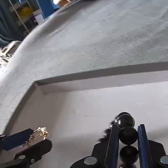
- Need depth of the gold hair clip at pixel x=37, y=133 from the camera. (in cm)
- 21.6 cm
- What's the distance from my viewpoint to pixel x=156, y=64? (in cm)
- 19.9 cm
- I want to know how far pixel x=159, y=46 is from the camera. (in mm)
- 291 mm
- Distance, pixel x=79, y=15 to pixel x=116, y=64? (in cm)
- 48.8 cm
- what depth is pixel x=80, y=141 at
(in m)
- 0.204 m
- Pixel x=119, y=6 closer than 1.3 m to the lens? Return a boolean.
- true
